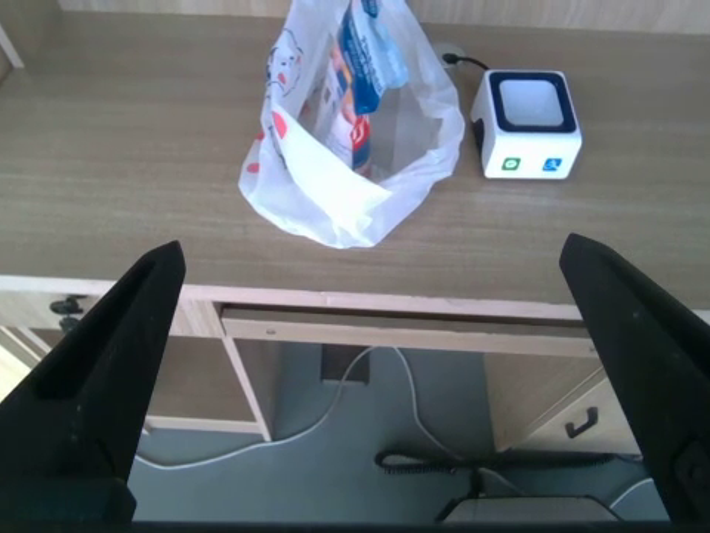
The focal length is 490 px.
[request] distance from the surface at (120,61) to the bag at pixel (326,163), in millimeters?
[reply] ~396 millimetres.
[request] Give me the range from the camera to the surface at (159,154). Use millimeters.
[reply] ~535 millimetres.
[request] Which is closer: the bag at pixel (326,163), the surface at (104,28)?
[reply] The bag at pixel (326,163).
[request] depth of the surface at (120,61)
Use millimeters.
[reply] ~629 millimetres.
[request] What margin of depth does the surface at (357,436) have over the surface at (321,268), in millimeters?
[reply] ~585 millimetres.
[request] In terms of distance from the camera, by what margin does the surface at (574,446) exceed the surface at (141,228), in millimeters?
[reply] ~479 millimetres.
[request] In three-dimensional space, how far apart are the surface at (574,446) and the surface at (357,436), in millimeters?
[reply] ~421 millimetres.
